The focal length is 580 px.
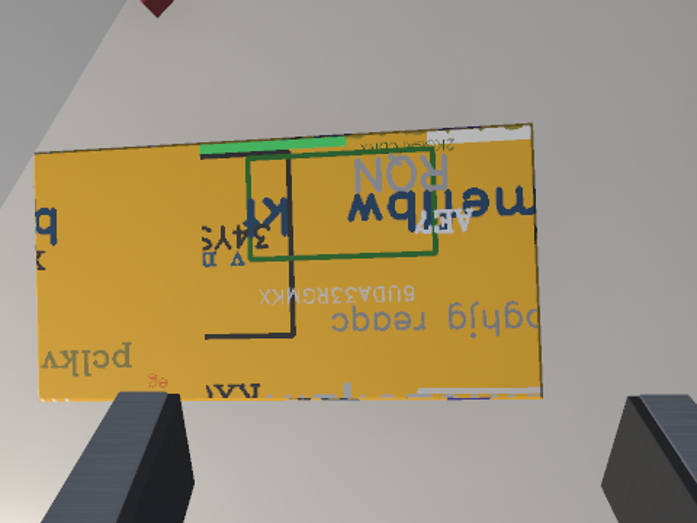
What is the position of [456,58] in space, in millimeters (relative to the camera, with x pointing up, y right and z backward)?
(71, 38, -204)

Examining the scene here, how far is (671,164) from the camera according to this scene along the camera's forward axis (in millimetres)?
196

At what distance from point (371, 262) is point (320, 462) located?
0.327ft

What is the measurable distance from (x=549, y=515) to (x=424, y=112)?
14.5cm

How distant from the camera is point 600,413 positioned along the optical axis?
0.197m

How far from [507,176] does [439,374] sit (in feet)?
0.161

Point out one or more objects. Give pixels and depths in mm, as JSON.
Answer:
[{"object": "box", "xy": [292, 268], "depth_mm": 141}]

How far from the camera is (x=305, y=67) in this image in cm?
20.9

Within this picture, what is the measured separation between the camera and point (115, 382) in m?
0.145

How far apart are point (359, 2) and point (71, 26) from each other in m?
0.110

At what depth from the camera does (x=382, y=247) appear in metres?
0.139

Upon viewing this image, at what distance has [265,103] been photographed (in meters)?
0.211

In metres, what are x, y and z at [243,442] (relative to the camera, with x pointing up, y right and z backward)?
(-0.065, -0.038, -0.210)

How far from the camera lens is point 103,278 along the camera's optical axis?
146 mm

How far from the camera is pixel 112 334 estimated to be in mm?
146
